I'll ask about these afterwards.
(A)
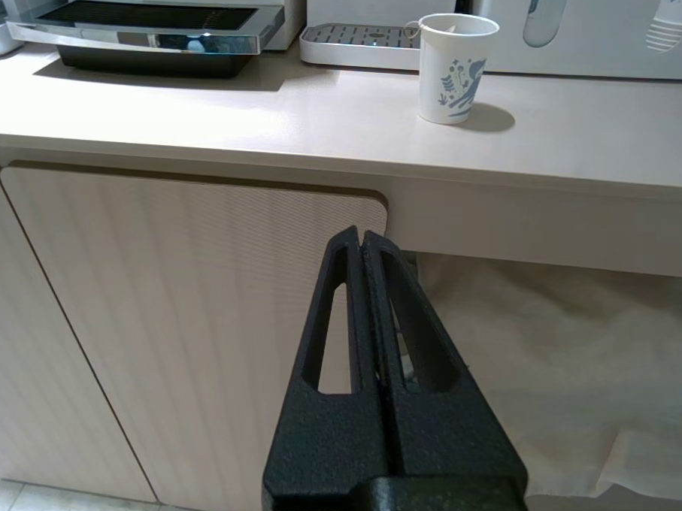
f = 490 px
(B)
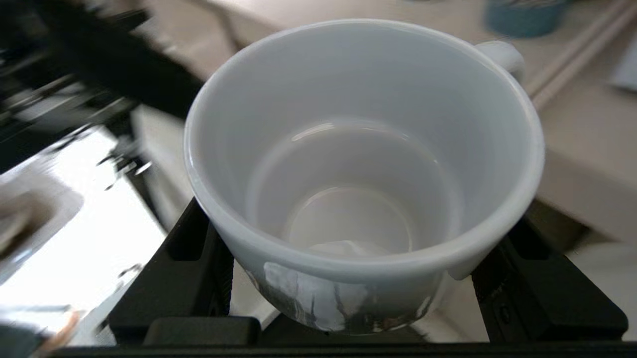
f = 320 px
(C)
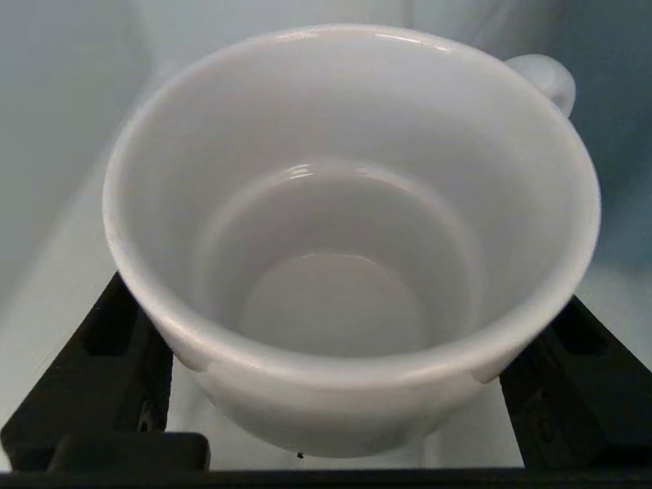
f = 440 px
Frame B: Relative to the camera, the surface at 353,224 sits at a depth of 12.7 centimeters.
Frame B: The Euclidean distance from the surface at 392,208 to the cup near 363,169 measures 1.9 centimeters.
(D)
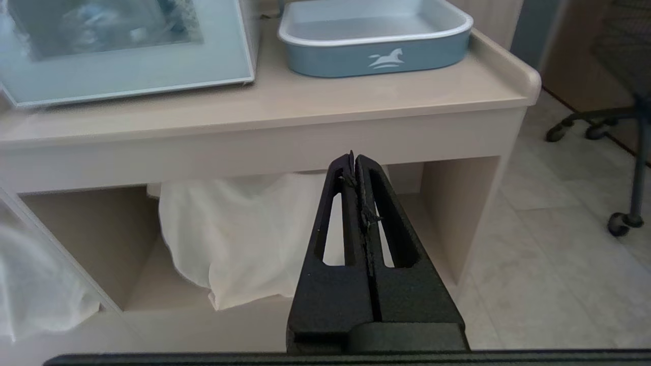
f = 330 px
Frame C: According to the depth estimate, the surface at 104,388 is 6.7 centimeters from the camera.
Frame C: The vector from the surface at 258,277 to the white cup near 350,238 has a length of 2.9 centimeters.
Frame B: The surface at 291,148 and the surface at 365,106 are 3.2 centimeters apart.
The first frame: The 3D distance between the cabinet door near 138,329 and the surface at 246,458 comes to 33.3 centimeters.
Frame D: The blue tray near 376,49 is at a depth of 52.6 centimeters.
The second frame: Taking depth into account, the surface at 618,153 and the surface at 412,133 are 36.8 centimeters apart.
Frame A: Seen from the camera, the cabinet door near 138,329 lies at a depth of 62.3 centimeters.
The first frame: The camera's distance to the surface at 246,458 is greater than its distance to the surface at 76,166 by 33.8 centimeters.
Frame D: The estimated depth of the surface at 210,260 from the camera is 77.5 centimeters.
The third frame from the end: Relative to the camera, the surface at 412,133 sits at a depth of 11.9 centimeters.
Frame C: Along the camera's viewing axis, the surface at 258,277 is 12.4 centimeters out.
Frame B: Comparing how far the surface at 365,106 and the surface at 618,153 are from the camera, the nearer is the surface at 365,106.
